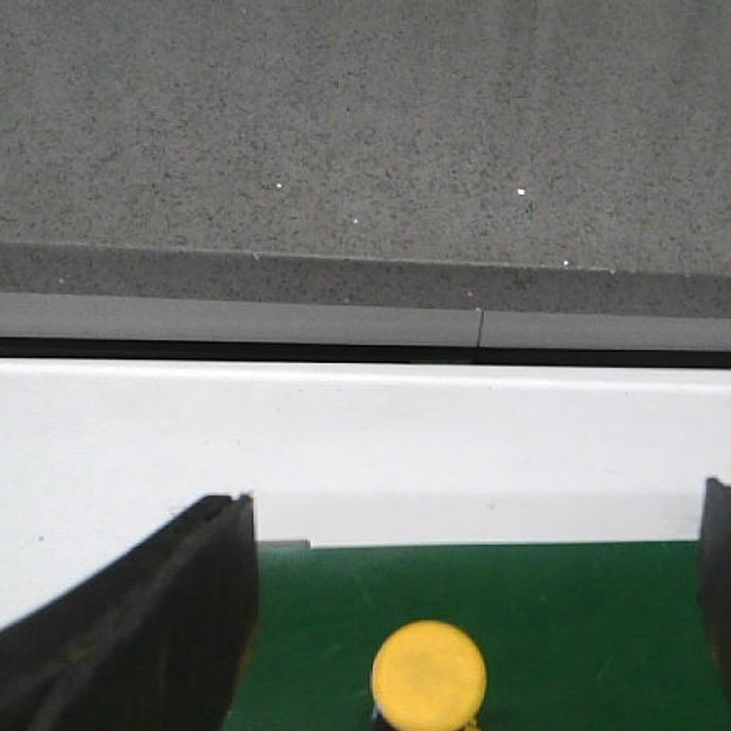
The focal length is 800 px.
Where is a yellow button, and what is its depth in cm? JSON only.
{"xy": [430, 671], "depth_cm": 26.3}
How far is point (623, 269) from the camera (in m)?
0.501
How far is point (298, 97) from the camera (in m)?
0.601
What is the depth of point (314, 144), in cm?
56.0
